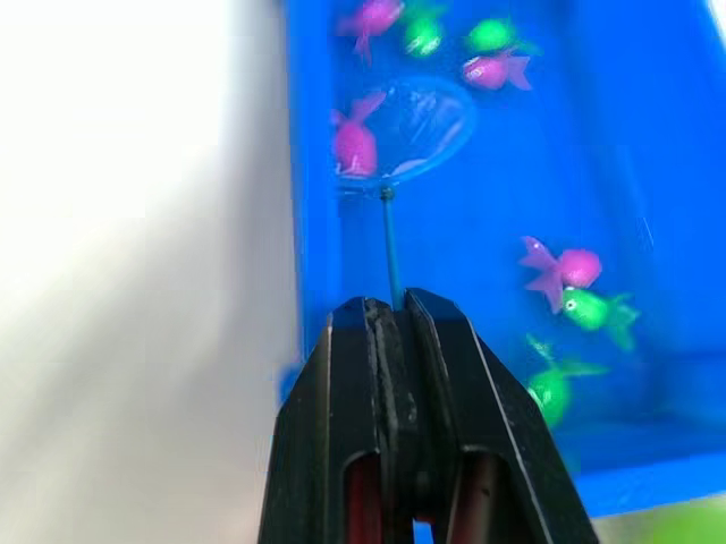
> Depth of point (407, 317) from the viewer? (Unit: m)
0.080 m
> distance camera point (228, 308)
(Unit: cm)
18.7 cm
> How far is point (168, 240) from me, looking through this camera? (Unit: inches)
7.7 in
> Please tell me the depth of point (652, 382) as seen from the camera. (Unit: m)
0.184 m
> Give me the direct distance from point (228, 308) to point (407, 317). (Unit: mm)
126 mm
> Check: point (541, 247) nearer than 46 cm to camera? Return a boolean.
True
